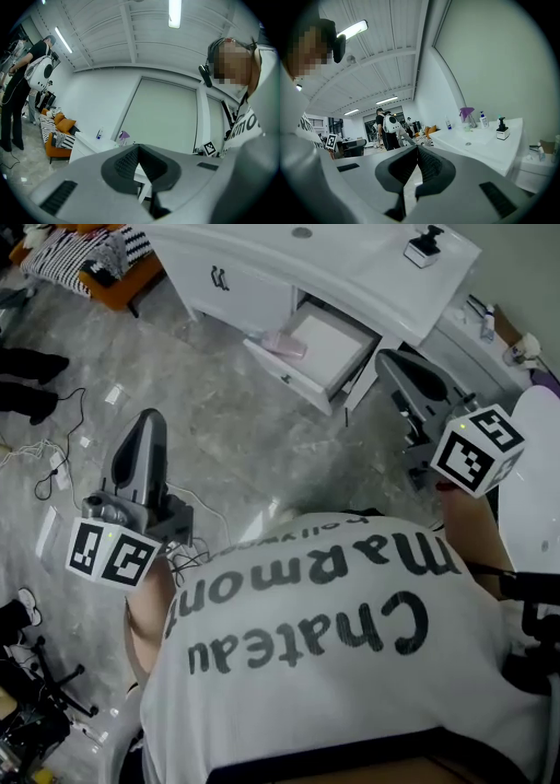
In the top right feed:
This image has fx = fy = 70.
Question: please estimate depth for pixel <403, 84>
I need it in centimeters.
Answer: 290.9 centimeters

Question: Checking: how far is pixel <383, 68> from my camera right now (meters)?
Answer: 1.674 meters

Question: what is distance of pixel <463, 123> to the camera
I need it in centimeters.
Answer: 86.6 centimeters

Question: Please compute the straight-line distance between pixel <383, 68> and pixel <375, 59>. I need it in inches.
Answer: 22.6 inches

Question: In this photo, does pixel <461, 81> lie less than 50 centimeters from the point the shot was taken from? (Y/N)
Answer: N

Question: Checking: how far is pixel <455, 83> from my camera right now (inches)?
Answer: 38.6 inches

